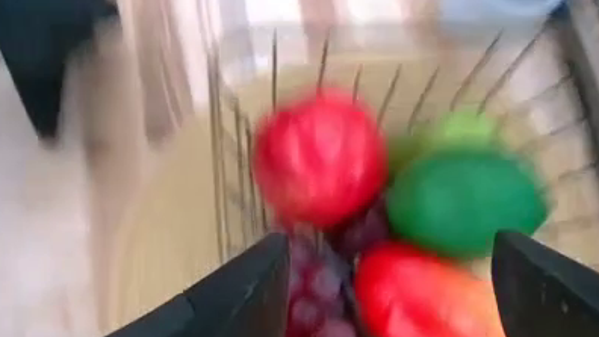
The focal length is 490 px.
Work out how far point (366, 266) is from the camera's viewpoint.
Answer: 26.8 centimeters or so.
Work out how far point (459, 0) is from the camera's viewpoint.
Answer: 38.6 centimeters or so.
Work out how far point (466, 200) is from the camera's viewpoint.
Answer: 24.7 centimeters or so.
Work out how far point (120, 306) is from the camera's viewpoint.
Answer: 32.5 centimeters or so.
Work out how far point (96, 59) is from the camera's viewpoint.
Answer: 36.9 centimeters or so.
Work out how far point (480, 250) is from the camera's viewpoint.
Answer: 24.9 centimeters or so.
